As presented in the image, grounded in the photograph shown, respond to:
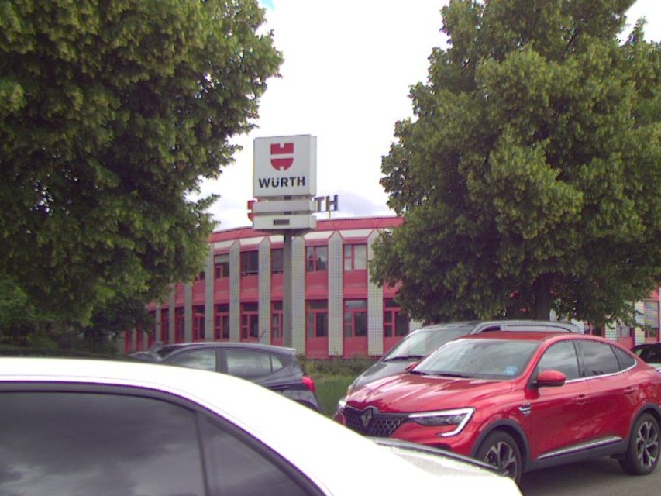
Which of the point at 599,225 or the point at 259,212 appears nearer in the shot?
the point at 599,225

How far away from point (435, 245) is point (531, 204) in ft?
10.3

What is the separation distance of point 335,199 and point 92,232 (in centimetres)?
3087

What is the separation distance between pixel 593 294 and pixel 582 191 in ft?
17.4

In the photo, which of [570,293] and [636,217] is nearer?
[636,217]

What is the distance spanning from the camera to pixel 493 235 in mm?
19162

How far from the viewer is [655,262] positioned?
21635 mm

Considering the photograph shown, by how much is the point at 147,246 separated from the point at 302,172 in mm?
14962

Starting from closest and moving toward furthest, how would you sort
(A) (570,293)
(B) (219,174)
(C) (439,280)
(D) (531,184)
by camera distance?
(B) (219,174), (D) (531,184), (C) (439,280), (A) (570,293)

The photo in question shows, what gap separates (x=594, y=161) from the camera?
17386 mm

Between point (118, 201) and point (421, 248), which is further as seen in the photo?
point (421, 248)

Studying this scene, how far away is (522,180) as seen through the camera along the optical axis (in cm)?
1629

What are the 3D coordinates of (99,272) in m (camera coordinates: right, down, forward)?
(-3.91, 0.41, 12.98)

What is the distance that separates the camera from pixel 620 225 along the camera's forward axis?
55.7ft

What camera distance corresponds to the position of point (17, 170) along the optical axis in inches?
414

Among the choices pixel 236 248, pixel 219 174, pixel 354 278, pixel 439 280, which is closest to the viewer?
pixel 219 174

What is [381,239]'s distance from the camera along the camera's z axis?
2166 centimetres

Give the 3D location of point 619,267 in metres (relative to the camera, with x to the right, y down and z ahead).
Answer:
(7.89, 0.54, 21.13)

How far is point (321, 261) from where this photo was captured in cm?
4365

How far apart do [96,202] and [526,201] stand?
903 centimetres

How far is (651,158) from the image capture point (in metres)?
17.4

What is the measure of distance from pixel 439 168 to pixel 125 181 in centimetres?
970

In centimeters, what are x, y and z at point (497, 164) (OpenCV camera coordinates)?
(358, -169, 1675)
